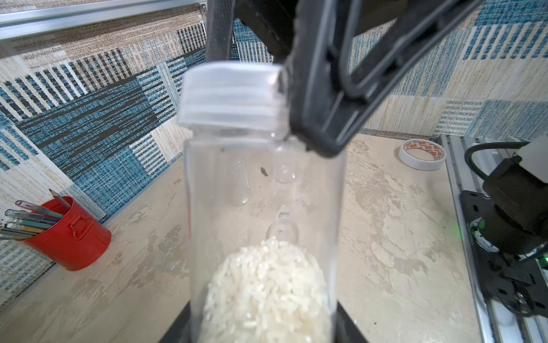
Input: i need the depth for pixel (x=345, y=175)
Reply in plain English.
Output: The camera is separated from pixel (x=345, y=175) by 0.463 m.
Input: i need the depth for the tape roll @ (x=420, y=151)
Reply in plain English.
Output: The camera is separated from the tape roll @ (x=420, y=151) by 0.487 m.
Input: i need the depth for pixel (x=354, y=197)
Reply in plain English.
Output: The camera is separated from pixel (x=354, y=197) by 0.417 m.
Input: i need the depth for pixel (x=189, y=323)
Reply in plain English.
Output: The camera is separated from pixel (x=189, y=323) by 0.066 m.
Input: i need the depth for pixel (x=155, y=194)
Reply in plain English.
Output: The camera is separated from pixel (x=155, y=194) by 0.499 m.
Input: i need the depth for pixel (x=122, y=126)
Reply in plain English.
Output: The camera is separated from pixel (x=122, y=126) by 0.511 m.
